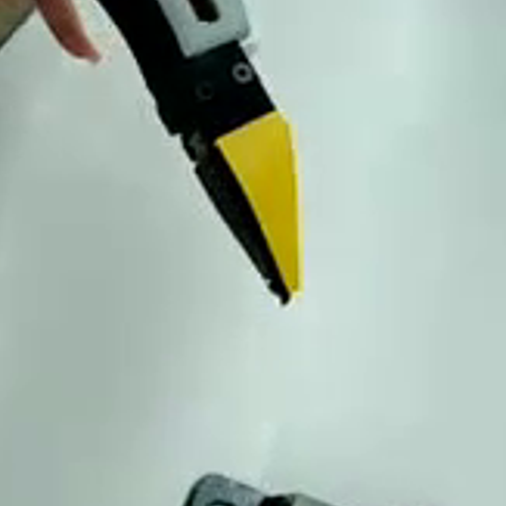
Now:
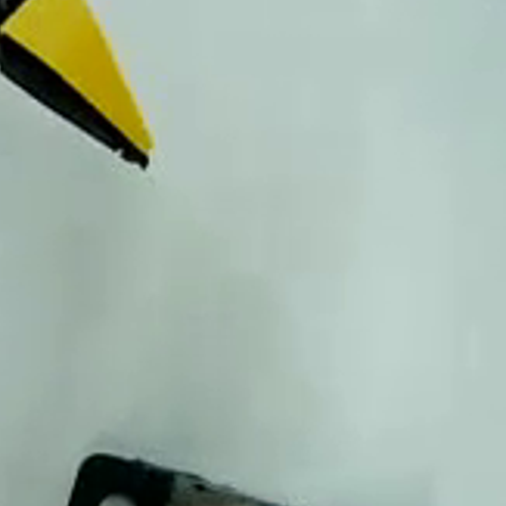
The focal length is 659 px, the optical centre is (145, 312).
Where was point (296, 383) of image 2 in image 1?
[352, 439]
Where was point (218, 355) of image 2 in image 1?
[300, 411]
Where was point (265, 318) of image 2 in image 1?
[335, 389]
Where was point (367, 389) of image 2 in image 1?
[400, 451]
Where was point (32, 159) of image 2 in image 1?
[169, 236]
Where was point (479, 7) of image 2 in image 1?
[503, 181]
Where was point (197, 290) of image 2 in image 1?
[288, 361]
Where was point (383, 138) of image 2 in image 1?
[426, 272]
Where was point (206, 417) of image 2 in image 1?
[288, 455]
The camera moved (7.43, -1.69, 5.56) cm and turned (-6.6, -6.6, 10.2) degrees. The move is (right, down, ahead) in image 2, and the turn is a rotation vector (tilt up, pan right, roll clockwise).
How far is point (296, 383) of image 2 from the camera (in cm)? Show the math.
In image 1: (352, 439)
Lens distortion: too large to triangulate
Estimated depth ≈ 19.4 cm
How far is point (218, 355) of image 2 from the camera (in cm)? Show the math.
In image 1: (300, 411)
Lens distortion: small
Without the rotation = (300, 411) rotated by (6.6, 6.6, -10.2) degrees = (390, 300)
Shift in x = 390 - 218 = 172 px
Pixels from centre = 390 - 145 = 245 px
Depth = (focal length × move right - pixels from centre × move ahead) / shift = (659 × 7.43 - 245 × 5.56) / 172 = (4896.37 - 1362.2) / 172 = 3534.17 / 172 = 20.5 cm
